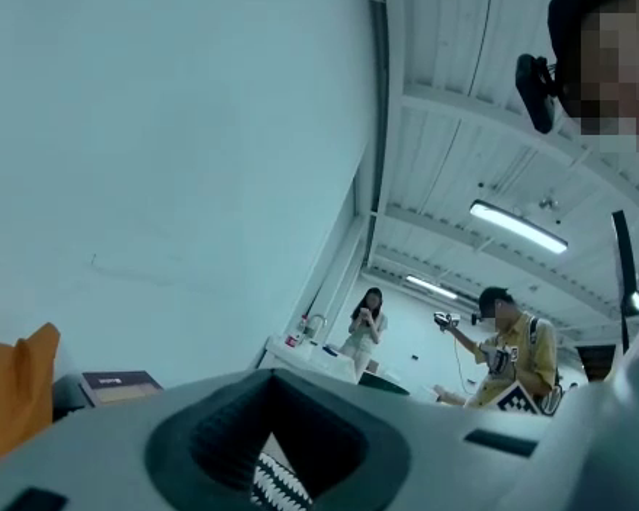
Q: I'd like to know the distance between the spot at (x=205, y=196) and the spot at (x=160, y=273). Give it in inches. Format: JSON
A: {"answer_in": 7.6}
Q: How far off is the spot at (x=205, y=196) from whoever took this picture? Give it in inches. Format: JSON
A: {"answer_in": 16.7}
Q: Who is nearer to the camera, the spot at (x=172, y=299) or the spot at (x=375, y=89)? Format: JSON
A: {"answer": "spot at (x=172, y=299)"}
